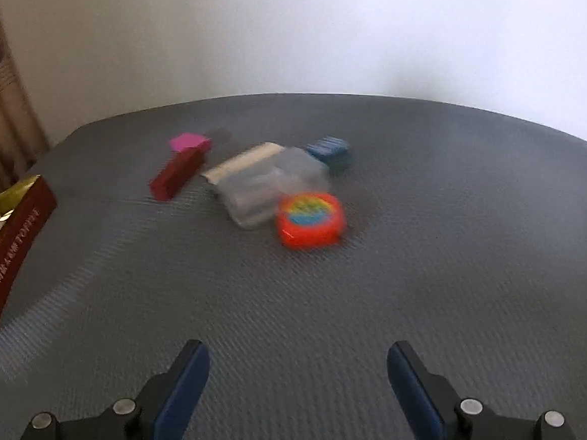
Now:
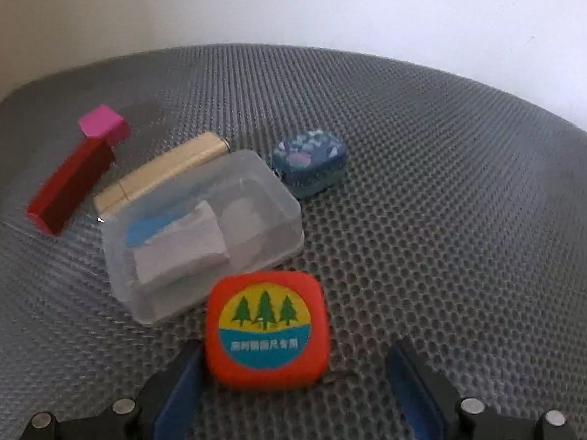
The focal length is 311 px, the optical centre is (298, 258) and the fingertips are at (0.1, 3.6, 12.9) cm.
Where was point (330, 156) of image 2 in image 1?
[343, 149]
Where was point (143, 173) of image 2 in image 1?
[234, 160]
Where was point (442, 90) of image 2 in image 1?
[421, 111]
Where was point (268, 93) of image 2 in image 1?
[303, 123]
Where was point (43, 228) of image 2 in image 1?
[160, 195]
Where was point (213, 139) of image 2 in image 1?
[274, 145]
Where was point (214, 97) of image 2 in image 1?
[267, 126]
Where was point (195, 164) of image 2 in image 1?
[265, 155]
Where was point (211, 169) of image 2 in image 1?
[277, 153]
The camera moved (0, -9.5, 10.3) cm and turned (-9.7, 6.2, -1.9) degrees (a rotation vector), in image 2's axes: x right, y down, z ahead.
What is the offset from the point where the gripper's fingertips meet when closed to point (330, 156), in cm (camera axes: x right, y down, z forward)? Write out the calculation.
Same point in image 1: (343, 149)
Lens distortion: too large to triangulate
Estimated depth ≈ 15.3 cm
Right of the camera ≈ 1.7 cm
Down from the camera ≈ -5.2 cm
Offset = (right, down, depth) − fingertips = (1.7, -5.2, 15.3) − (0.1, 3.6, 12.9) = (1.6, -8.8, 2.4) cm
Would the fingertips close on that exact spot? no
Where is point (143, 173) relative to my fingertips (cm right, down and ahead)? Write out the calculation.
Same point in image 1: (234, 160)
Lens distortion: noticeable, but triangulation still works here
Without the rotation = (234, 160) rotated by (9.7, -6.2, 1.9) degrees = (196, 91)
Parallax in y = 91 − 173 = -82 px
Pixels from centre = 91 − 258 = -167 px
Depth = (focal length × move down − pixels from centre × move ahead) / parallax = (311 × (-9.5) − (-167) × 10.3) / (-82) = (-2954.5 − (-1720.1)) / (-82) = -1234.4 / (-82) = 15.1 cm
Right of the camera ≈ -8.5 cm
Down from the camera ≈ -4.7 cm
Offset = (right, down, depth) − fingertips = (-8.5, -4.7, 15.1) − (0.1, 3.6, 12.9) = (-8.6, -8.3, 2.2) cm
Would the fingertips close on that exact spot? no
